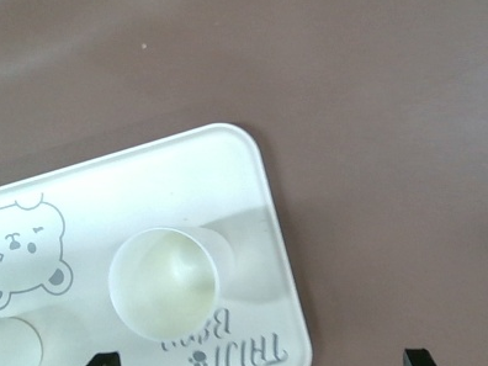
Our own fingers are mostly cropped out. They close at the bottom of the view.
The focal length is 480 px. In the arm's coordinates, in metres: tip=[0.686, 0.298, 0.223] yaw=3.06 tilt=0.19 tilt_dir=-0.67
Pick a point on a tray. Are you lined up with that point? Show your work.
Tray: at (24, 249)
Going straight down, the gripper lands at: (321, 254)
Error right in the image ~ -0.263 m
Error up in the image ~ 0.002 m
Image right, in the arm's axes = (cos(yaw), sin(yaw)) = (cos(3.06), sin(3.06)) = (-0.997, 0.082)
Image up, in the arm's axes = (-sin(yaw), cos(yaw)) = (-0.082, -0.997)
Move = error right * image right + error up * image up = -0.263 * (-0.997, 0.082) + 0.002 * (-0.082, -0.997) = (0.262, -0.024) m
Goal = tip + move = (0.686, 0.298) + (0.262, -0.024) = (0.948, 0.274) m
Distance to move = sqrt(0.262**2 + (-0.024)**2) = 0.263 m
Lined up (within 0.02 m)? 0.263 >= 0.02, so no
